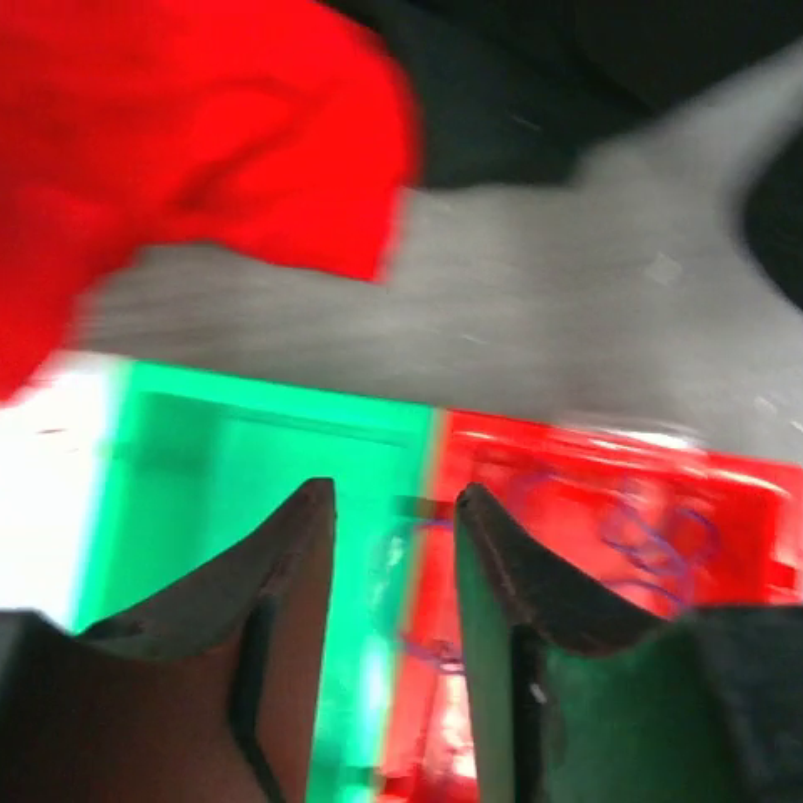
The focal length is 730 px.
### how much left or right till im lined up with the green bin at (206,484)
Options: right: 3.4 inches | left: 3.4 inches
left: 3.4 inches

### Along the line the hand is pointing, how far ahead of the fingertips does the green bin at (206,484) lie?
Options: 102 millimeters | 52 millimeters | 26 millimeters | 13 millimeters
102 millimeters

